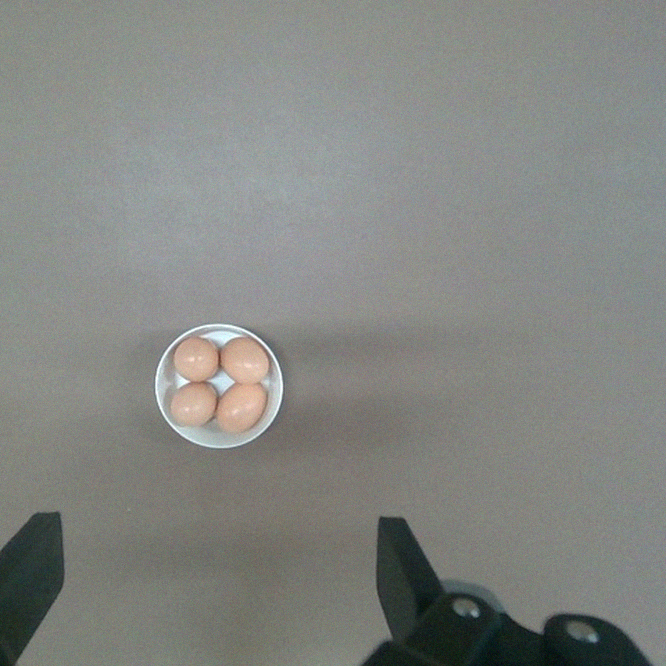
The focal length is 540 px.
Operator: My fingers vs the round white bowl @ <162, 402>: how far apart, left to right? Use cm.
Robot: Left: 8 cm
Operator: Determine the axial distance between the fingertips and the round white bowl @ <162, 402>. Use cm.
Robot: 34 cm
